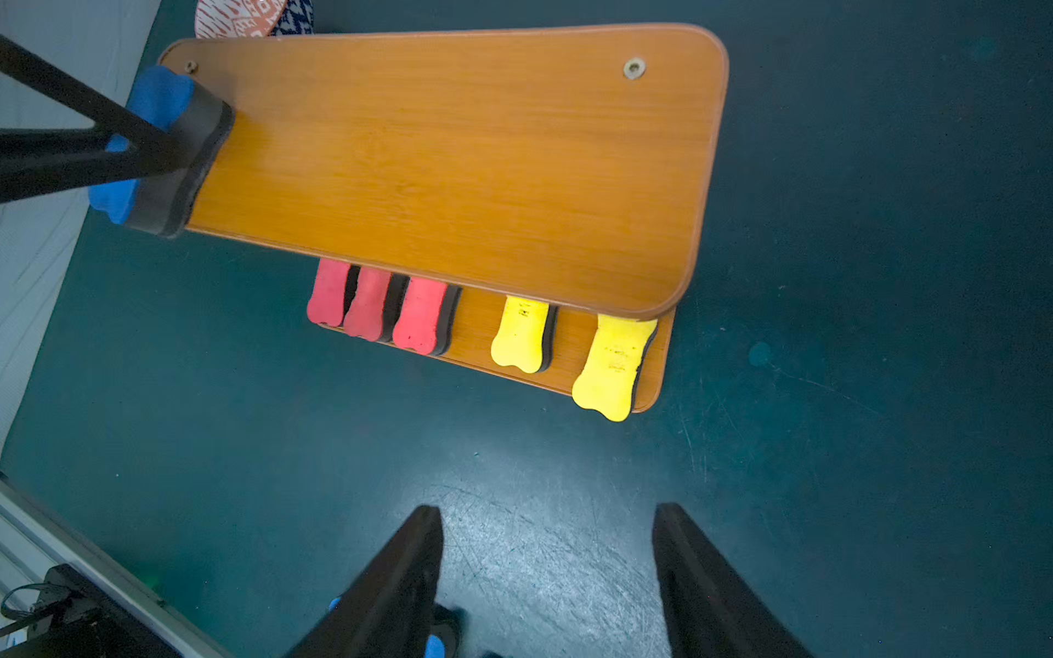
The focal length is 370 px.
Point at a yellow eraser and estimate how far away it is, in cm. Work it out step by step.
Location: (605, 385)
Edge pixels: (588, 356), (638, 371)
Size in pixels = sqrt((638 - 588)^2 + (371 - 356)^2) = 52 px
Actual size ≈ 3.1 cm
Depth = focal length * actual size / size in pixels = 370 * 3.1 / 52 = 22.1 cm
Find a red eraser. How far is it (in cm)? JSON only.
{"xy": [330, 279], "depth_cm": 30.1}
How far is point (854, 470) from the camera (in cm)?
21.3
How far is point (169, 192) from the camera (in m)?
0.176
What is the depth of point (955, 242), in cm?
21.7
